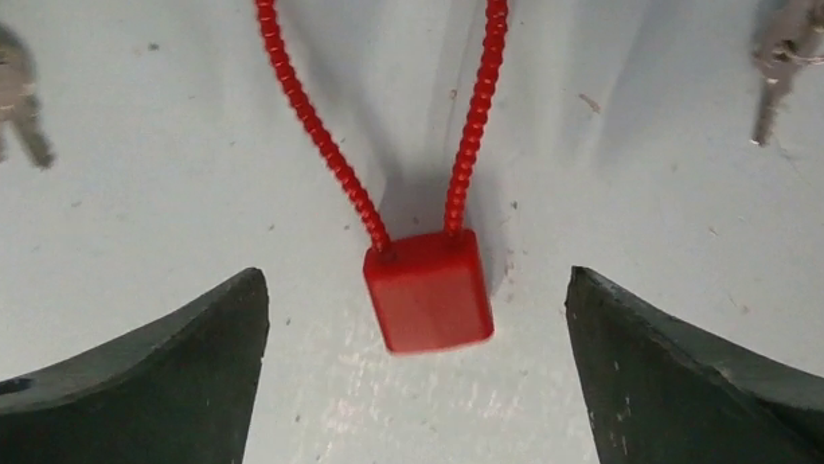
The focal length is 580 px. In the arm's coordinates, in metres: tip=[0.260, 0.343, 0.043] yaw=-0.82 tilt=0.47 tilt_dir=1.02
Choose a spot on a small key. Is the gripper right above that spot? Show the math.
Small key: pixel (2, 84)
Going straight down, the gripper lands at: (424, 258)
Gap right in the picture ≈ -0.125 m
Gap up in the picture ≈ 0.044 m
Picture right, in the arm's axes = (cos(yaw), sin(yaw)) = (cos(-0.82), sin(-0.82)) = (0.682, -0.731)
Picture up, in the arm's axes = (-sin(yaw), cos(yaw)) = (0.731, 0.682)
Move = gap right × picture right + gap up × picture up = -0.125 × (0.682, -0.731) + 0.044 × (0.731, 0.682) = (-0.053, 0.121) m
Goal = tip + move = (0.260, 0.343) + (-0.053, 0.121) = (0.207, 0.464) m
Length of the move = √((-0.053)² + 0.121²) = 0.132 m
Lined up (within 0.02 m)? 0.132 ≥ 0.02, so no
